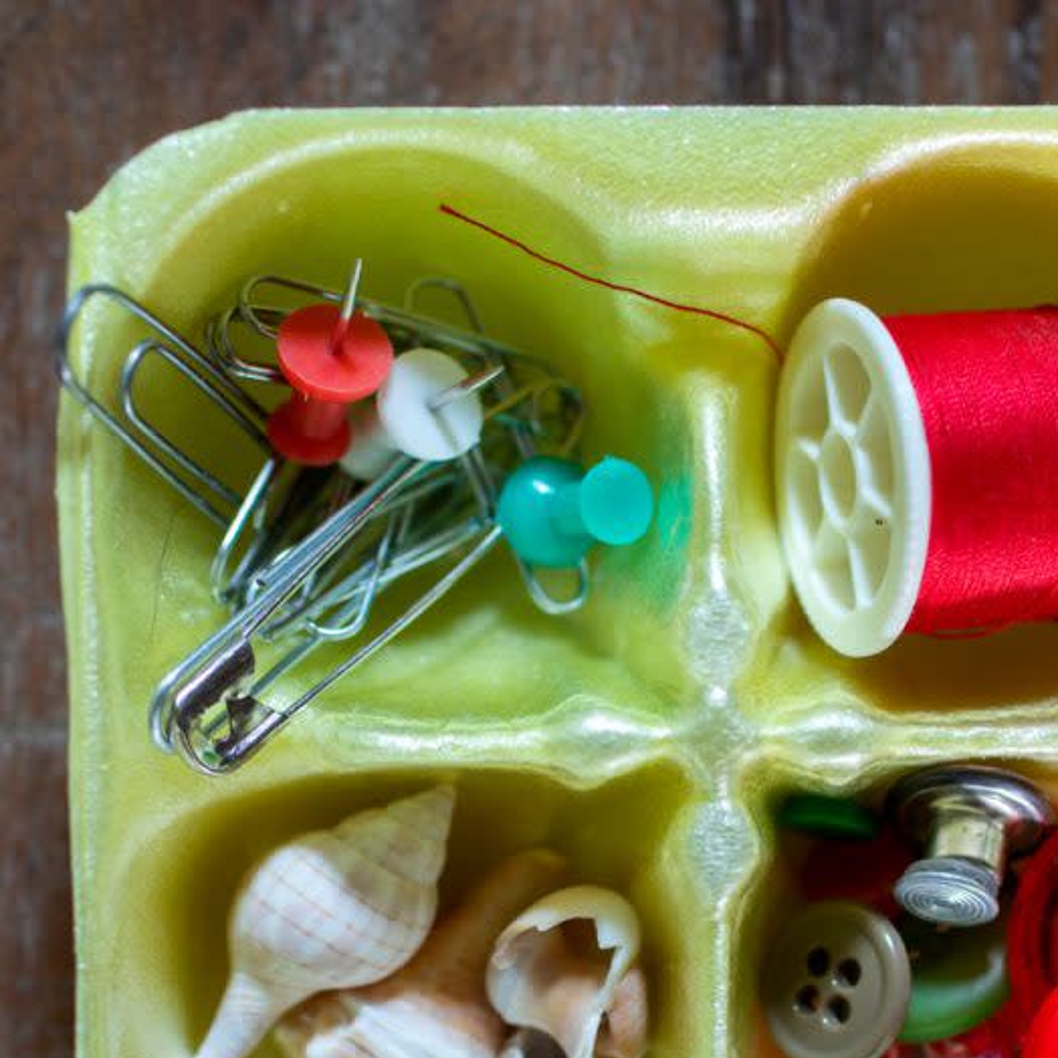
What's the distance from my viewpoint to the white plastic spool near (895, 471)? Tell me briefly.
Depth: 23.5 centimetres.
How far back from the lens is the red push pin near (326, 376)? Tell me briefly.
Estimated at 23.6 centimetres.
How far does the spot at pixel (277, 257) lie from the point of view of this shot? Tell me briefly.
Close to 25.1 centimetres.
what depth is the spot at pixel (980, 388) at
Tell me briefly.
About 23.3 centimetres.
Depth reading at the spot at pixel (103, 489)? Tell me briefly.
Somewhere near 24.4 centimetres.
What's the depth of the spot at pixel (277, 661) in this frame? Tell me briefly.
Approximately 25.4 centimetres.
